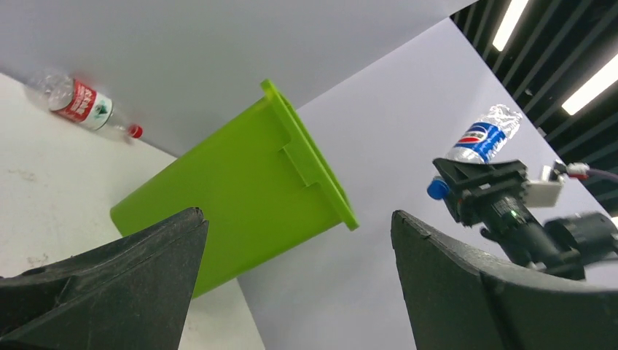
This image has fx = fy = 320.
Out of the red cap and the bottle located at (x=71, y=100), which is closer in?
1) the red cap 2) the bottle
Answer: 2
What does the bottle located at (x=71, y=100) measure across?
1) 7.4 centimetres 2) 3.6 centimetres
Answer: 1
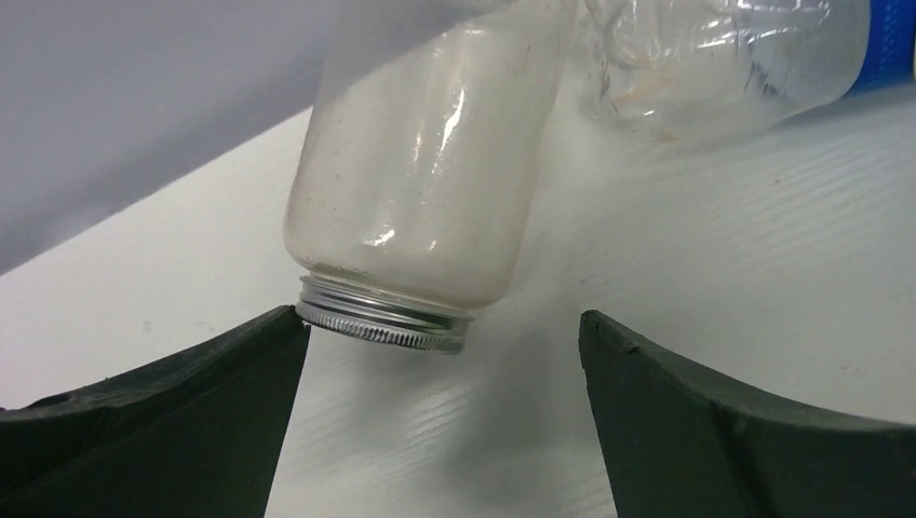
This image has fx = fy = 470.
What does the silver cap measure across?
Answer: 1.2 centimetres.
